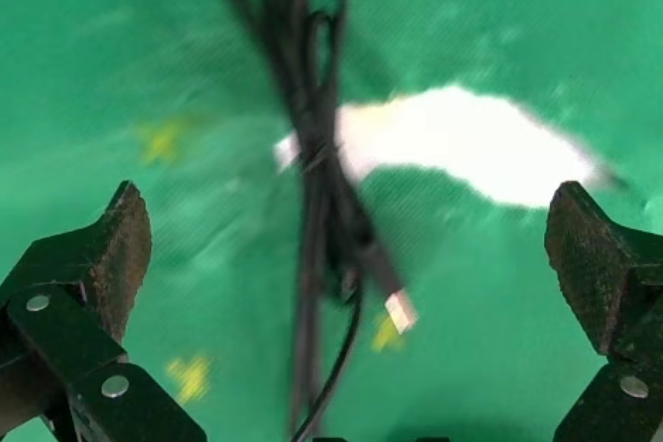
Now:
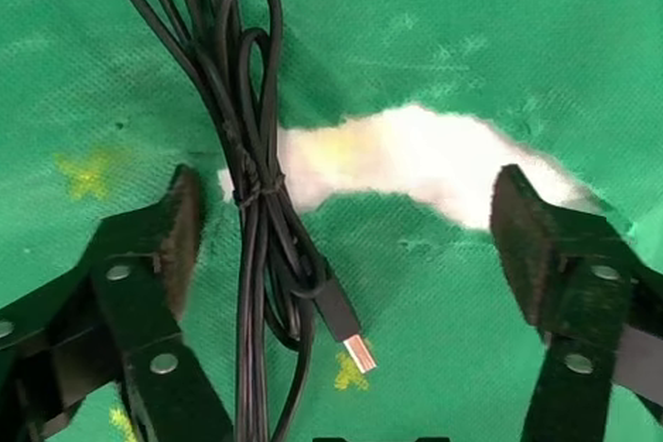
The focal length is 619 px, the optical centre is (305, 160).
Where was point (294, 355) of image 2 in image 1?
[346, 312]
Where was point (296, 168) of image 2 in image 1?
[346, 142]
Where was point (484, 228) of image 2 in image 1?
[513, 204]
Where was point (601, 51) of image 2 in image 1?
[623, 43]
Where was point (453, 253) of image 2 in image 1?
[484, 225]
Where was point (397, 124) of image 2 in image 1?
[439, 104]
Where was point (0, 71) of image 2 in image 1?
[81, 43]
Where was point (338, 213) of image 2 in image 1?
[382, 185]
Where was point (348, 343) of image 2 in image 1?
[388, 305]
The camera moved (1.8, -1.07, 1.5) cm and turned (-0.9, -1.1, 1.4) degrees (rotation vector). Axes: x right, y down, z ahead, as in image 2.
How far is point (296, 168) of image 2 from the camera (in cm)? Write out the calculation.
Same point in image 1: (346, 142)
Lens distortion: small
Corrected for the turn = (346, 142) rotated by (0.9, 1.1, -1.4) degrees = (357, 131)
Disparity in x = 357 - 296 = 61 px
Pixels from centre = 357 - 305 = 52 px
Depth = (focal length * move right - pixels from centre * move ahead) / disparity = (619 * 1.8 - 52 * 1.5) / 61 = (1114.2 - 78) / 61 = 1036.2 / 61 = 17.0 cm
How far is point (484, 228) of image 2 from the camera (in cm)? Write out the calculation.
Same point in image 1: (513, 204)
Lens distortion: small
Corrected for the turn = (513, 204) rotated by (0.9, 1.1, -1.4) degrees = (527, 189)
Disparity in x = 527 - 484 = 43 px
Pixels from centre = 527 - 305 = 222 px
Depth = (focal length * move right - pixels from centre * move ahead) / disparity = (619 * 1.8 - 222 * 1.5) / 43 = (1114.2 - 333) / 43 = 781.2 / 43 = 18.2 cm
